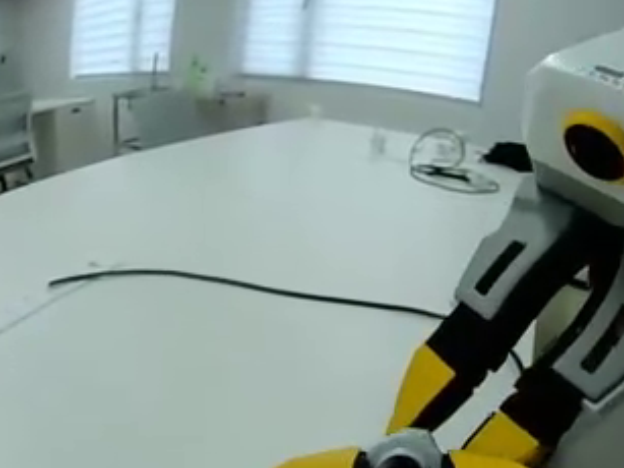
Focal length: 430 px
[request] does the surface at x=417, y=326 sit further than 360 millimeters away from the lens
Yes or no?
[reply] yes
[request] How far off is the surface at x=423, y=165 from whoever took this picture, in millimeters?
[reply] around 1323 millimeters
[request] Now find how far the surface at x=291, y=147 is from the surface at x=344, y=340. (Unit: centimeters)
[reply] around 108.9 centimeters
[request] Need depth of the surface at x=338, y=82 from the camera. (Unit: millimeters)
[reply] around 2641 millimeters
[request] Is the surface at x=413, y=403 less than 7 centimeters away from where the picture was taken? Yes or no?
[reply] no
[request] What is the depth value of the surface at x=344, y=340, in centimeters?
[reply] around 46.9 centimeters
